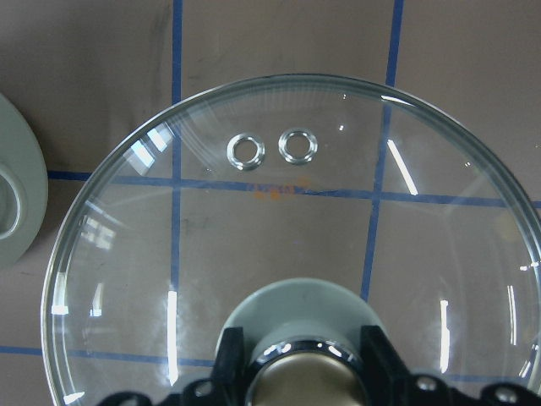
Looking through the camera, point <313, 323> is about 14.6 cm away.
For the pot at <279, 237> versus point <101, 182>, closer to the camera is point <101, 182>.
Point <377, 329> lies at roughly 14.9 cm from the camera.
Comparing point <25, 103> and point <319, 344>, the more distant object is point <25, 103>.
